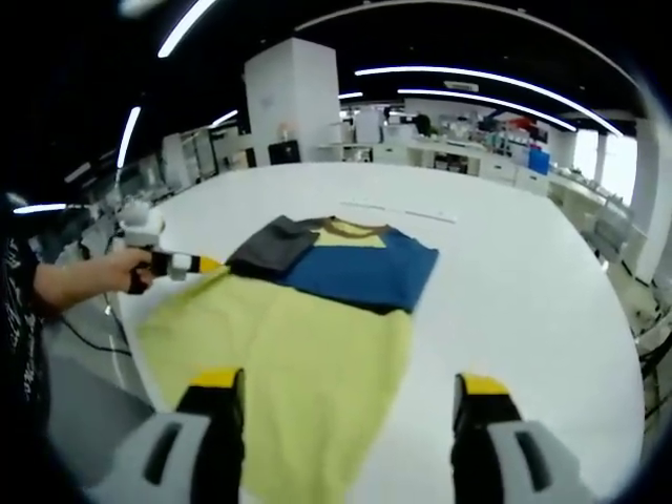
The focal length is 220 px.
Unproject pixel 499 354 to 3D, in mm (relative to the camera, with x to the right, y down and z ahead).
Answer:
(163, 91, 180)

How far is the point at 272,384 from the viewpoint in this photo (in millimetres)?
183

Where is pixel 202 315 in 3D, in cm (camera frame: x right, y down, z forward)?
(-20.4, 6.6, 26.3)

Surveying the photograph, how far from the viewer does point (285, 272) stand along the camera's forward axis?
0.324 meters

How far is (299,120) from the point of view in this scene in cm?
247.4

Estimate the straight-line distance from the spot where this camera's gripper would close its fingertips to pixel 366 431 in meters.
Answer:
0.077

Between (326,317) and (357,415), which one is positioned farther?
(326,317)

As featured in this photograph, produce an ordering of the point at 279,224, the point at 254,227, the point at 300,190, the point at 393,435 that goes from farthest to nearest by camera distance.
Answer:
the point at 300,190, the point at 254,227, the point at 279,224, the point at 393,435

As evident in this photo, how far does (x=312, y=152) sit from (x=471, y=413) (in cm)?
326.5

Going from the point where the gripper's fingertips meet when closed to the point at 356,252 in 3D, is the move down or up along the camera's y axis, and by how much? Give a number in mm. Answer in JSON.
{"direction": "up", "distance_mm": 81}

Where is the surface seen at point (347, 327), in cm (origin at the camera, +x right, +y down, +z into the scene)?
(0.2, 6.3, 23.5)

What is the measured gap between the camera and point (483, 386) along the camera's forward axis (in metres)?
0.077

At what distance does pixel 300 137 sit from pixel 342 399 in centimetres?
313.3

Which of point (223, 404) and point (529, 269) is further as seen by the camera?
point (529, 269)

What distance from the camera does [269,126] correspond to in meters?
2.670

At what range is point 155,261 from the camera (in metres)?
0.240

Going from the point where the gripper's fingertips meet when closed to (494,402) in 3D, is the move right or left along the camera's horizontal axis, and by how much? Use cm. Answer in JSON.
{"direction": "right", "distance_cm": 5.0}

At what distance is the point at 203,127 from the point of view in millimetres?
4125

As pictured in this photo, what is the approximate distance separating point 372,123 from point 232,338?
2.550 m

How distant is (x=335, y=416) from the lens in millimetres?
156

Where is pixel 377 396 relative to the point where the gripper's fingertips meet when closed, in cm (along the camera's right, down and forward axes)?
(1.7, 5.5, 4.0)

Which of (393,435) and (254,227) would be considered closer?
(393,435)

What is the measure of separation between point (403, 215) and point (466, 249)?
175mm

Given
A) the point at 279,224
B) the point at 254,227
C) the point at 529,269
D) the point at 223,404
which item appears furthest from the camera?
the point at 254,227

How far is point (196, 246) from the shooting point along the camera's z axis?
0.457 m

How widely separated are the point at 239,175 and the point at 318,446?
152.5 centimetres

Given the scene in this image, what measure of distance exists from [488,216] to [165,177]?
6367 millimetres
